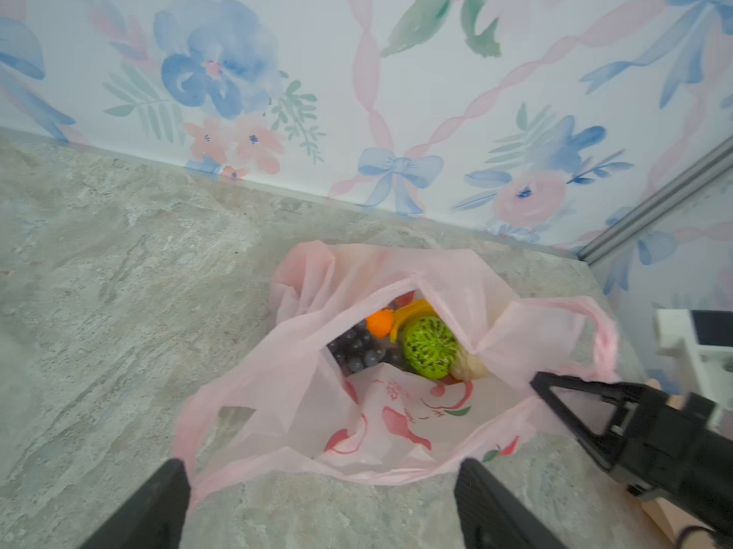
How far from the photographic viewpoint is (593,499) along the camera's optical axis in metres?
0.470

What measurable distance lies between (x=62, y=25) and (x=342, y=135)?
0.360m

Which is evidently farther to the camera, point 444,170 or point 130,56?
point 444,170

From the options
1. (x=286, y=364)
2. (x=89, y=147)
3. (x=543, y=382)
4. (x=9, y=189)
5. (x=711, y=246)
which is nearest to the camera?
(x=286, y=364)

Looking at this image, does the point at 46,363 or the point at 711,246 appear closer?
the point at 46,363

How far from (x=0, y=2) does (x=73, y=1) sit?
0.078m

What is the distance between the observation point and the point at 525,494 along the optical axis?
1.422ft

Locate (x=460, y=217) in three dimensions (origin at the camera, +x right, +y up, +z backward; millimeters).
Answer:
(179, 103, -698)

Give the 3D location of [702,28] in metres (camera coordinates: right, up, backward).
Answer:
(0.421, 0.293, -0.494)

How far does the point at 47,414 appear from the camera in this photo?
0.274 meters

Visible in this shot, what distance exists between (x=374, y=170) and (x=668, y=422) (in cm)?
45.7

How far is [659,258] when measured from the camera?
0.722 metres

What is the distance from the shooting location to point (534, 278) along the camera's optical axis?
68.4 cm

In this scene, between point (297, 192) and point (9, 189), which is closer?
point (9, 189)

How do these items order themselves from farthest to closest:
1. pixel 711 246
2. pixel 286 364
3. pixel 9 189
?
pixel 711 246 > pixel 9 189 > pixel 286 364

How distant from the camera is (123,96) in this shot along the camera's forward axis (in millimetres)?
421

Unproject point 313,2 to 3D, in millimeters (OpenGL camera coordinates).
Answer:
(-63, 292, -391)

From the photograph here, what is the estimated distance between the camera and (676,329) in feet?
1.000

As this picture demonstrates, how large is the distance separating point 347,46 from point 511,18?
0.202m

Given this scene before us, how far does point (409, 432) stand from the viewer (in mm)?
330

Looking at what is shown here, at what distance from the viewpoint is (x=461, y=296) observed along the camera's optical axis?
34.6 cm

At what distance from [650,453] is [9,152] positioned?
71.8 centimetres

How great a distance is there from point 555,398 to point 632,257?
0.593 metres
